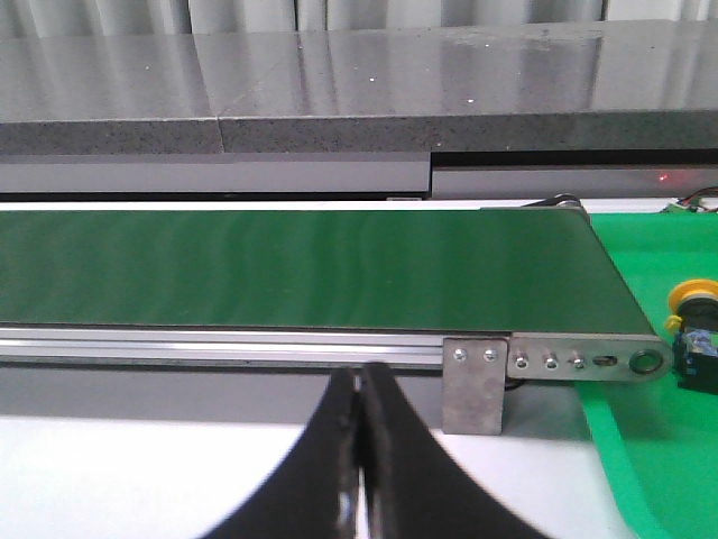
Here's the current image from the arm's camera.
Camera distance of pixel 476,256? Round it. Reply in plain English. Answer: I'd estimate 14 inches.
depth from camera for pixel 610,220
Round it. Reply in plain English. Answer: It's 19 inches away.
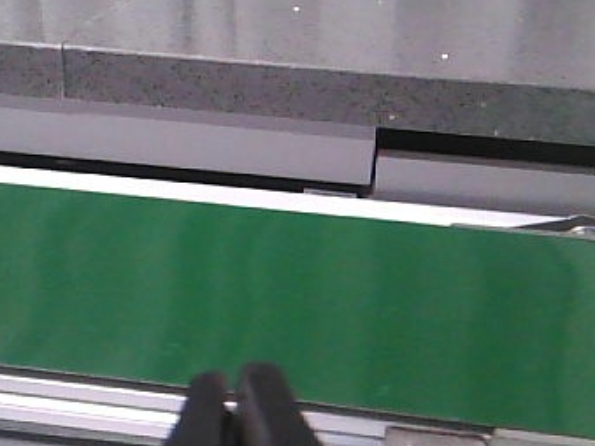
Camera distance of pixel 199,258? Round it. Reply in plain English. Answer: I'd estimate 15 inches.
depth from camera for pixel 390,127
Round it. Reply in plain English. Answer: It's 23 inches away.
